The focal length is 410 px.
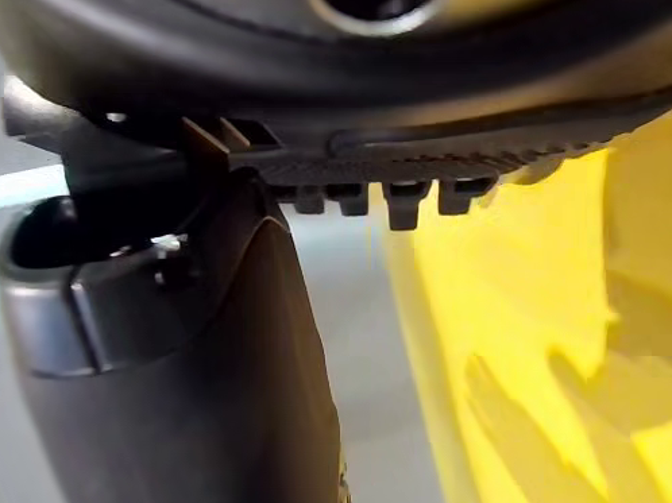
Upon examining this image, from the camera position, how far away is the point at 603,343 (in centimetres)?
15.9

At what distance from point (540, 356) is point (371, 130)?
0.19 metres

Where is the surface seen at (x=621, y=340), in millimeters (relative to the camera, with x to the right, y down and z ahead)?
(107, 33, 150)

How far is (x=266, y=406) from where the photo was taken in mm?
65

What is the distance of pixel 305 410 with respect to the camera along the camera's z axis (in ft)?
0.25

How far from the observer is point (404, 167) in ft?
0.26

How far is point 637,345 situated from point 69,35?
178 mm

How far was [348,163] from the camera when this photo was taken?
78mm

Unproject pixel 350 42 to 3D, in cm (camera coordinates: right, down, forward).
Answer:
(0.2, -2.7, 5.2)

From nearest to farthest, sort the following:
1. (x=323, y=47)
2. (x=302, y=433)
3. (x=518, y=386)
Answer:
(x=323, y=47)
(x=302, y=433)
(x=518, y=386)

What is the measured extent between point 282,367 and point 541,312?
168mm

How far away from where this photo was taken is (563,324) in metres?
0.18

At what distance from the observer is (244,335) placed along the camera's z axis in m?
0.06

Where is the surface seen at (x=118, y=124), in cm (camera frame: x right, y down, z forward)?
(-3.3, -1.9, 6.1)

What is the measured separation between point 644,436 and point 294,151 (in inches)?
6.57

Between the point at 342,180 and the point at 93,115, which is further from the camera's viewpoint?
the point at 342,180

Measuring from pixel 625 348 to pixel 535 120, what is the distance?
0.13 m

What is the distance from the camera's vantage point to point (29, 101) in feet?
0.20

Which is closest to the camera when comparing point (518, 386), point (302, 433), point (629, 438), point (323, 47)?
point (323, 47)

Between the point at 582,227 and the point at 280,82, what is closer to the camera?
the point at 280,82

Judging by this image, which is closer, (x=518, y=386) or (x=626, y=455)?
(x=626, y=455)

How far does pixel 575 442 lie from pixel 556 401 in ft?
0.06

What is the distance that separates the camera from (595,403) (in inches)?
6.77
